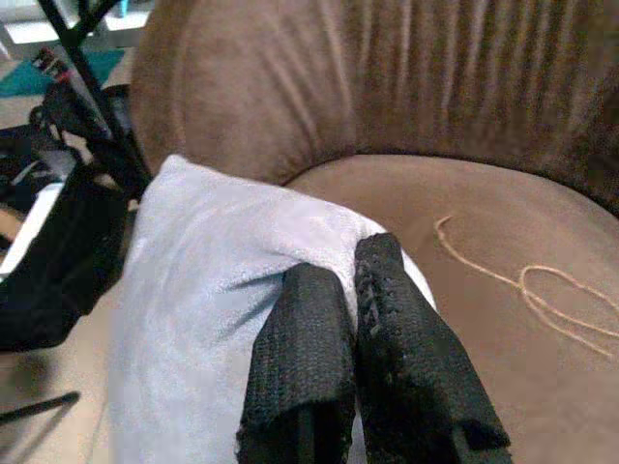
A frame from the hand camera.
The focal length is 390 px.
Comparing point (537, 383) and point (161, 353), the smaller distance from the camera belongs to point (161, 353).
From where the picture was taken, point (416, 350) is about 6.2 cm away.
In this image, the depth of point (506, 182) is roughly 58.6 cm.
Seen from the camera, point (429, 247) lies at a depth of 48.9 cm.
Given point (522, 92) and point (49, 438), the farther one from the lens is point (49, 438).
